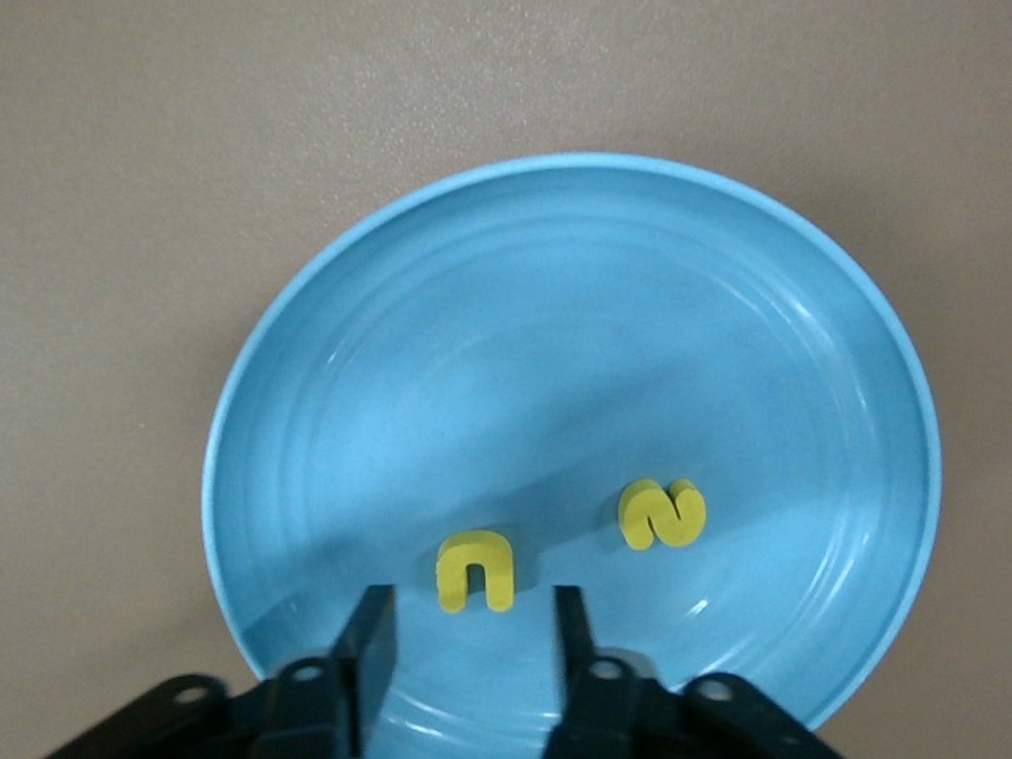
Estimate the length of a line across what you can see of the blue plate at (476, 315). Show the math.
Real span ~ 19.0 cm
Edge pixels: (202, 494), (935, 415)
Span in pixels = sqrt((935 - 202)**2 + (494 - 415)**2) = 737 px
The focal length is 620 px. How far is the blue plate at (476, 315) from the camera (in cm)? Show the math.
Distance = focal length * real span / span in pixels = 620 * 19.0 / 737 = 16.0 cm
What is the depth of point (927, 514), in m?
0.16
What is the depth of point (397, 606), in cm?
18.8
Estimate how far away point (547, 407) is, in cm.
17.5
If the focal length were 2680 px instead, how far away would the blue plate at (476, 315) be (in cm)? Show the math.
Distance = focal length * real span / span in pixels = 2680 * 19.0 / 737 = 69.1 cm
